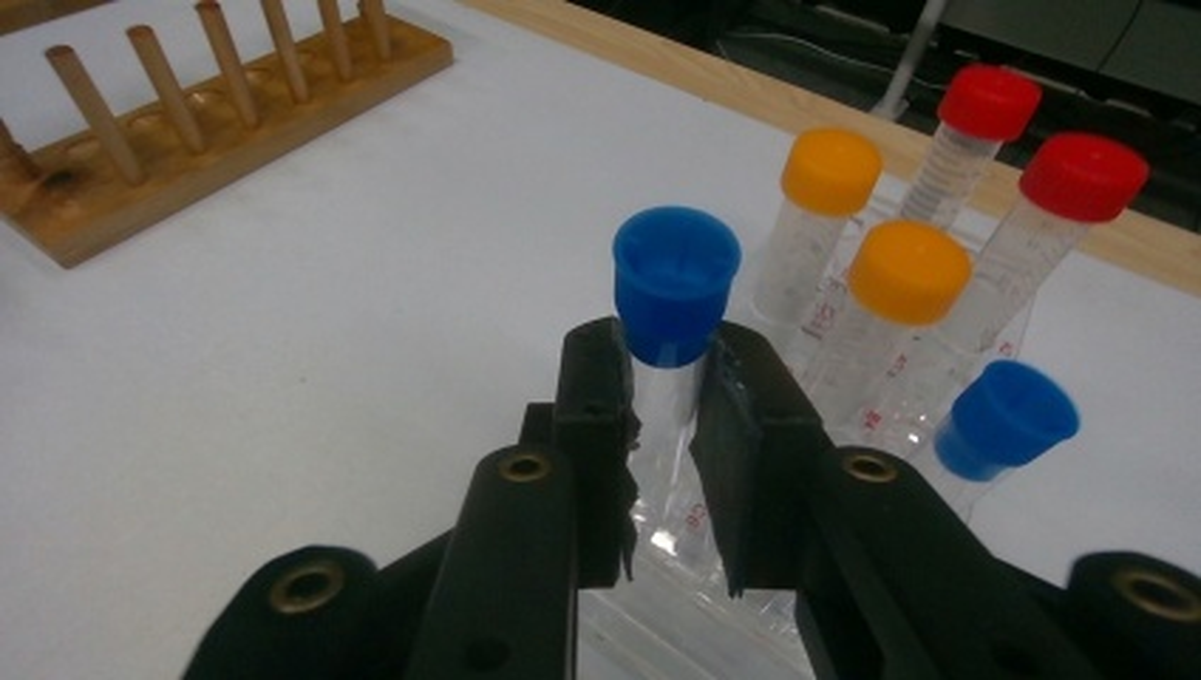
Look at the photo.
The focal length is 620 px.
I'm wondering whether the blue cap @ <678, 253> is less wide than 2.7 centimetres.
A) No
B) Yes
B

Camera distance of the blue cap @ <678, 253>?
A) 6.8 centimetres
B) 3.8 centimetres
A

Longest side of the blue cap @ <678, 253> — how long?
1.9 centimetres

